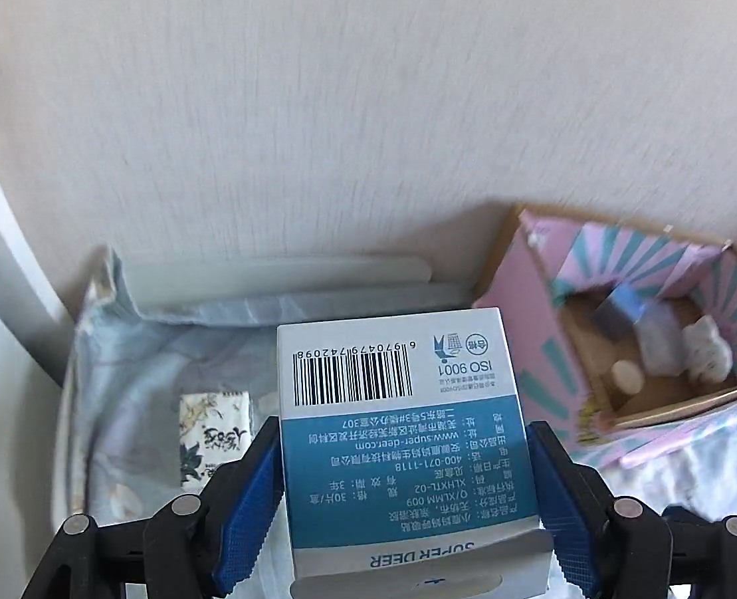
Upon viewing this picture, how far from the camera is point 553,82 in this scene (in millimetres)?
214

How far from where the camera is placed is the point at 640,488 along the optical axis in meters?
0.252

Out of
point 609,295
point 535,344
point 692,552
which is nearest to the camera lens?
point 692,552

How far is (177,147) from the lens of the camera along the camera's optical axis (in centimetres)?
21.7

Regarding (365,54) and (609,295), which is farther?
(609,295)

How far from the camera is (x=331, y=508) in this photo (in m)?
0.095

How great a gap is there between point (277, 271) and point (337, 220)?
0.198 ft

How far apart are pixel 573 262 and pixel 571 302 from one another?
47 mm

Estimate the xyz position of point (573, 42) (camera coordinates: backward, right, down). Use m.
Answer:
(-0.192, 0.119, -0.161)

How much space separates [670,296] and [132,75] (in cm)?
52.3

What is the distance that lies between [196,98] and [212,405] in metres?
0.181

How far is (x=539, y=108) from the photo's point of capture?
22.9 centimetres

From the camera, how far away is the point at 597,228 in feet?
0.972

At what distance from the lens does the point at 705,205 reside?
0.997 ft

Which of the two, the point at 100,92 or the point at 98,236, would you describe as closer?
the point at 100,92

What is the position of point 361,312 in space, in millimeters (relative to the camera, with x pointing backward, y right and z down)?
(-314, -5, 9)

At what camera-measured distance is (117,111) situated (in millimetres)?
187

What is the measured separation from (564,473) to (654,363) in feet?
1.078

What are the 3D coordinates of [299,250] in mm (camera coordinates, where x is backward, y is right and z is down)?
(-297, -51, -36)

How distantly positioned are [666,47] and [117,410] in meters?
0.450

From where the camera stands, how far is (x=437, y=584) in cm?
8.6

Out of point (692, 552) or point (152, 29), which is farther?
point (152, 29)

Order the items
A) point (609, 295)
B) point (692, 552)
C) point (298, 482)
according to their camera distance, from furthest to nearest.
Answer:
point (609, 295) > point (298, 482) > point (692, 552)
